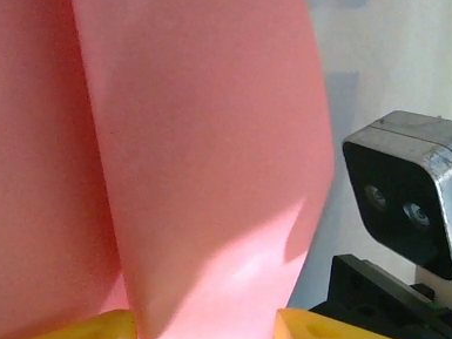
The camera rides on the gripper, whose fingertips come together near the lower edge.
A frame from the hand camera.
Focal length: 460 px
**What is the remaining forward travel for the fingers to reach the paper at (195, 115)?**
About 1.6 centimeters.

